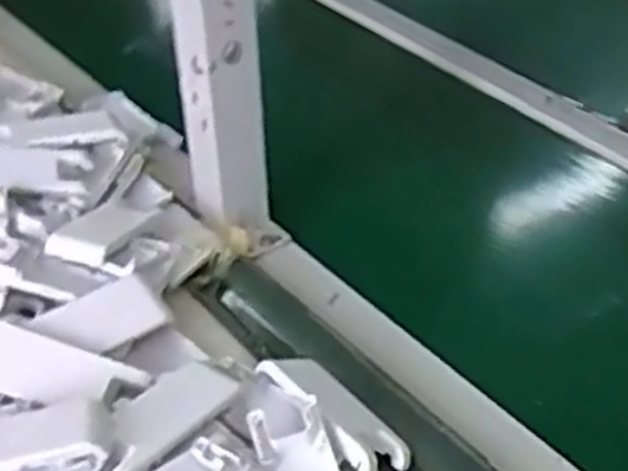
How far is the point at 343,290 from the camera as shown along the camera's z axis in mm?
636

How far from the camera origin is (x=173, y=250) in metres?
0.609

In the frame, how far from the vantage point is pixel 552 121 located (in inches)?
33.06

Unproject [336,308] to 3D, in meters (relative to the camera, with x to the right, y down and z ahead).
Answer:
(0.017, 0.051, 0.619)

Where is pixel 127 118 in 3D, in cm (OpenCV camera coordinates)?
(-14.8, -9.4, 75.3)

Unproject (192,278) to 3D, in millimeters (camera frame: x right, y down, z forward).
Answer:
(-82, 30, 630)

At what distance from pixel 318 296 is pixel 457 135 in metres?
0.247

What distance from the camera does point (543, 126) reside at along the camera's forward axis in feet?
2.737

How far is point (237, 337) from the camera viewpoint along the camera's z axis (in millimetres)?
601

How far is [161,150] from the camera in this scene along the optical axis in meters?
0.771

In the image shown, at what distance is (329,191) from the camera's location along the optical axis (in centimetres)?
70.3

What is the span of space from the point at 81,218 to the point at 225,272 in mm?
104

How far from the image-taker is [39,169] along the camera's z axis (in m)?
0.678

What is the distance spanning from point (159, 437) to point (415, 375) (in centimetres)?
17.6

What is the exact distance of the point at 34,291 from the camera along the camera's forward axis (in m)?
0.560
